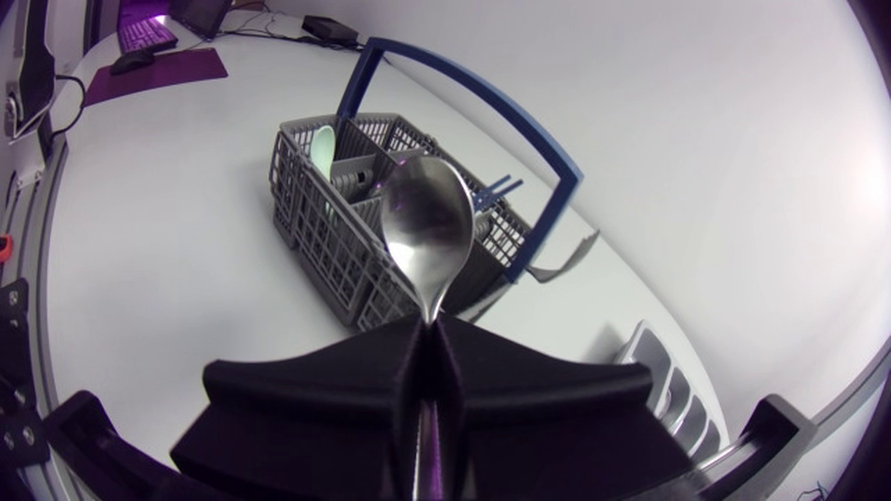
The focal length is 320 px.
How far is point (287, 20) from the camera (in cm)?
100.1
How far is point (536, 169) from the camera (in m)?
0.72
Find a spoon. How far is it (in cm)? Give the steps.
Position in the image: (425, 199)
Endpoints: (393, 255), (472, 216)
Size in the image = sqrt((472 - 393)^2 + (255 - 216)^2) = 88 px
True size ≈ 2.9 cm
Distance = focal length * true size / size in the image = 320 * 2.9 / 88 = 10.5 cm
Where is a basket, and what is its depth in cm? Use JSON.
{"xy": [326, 217], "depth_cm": 22.5}
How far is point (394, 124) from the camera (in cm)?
34.6
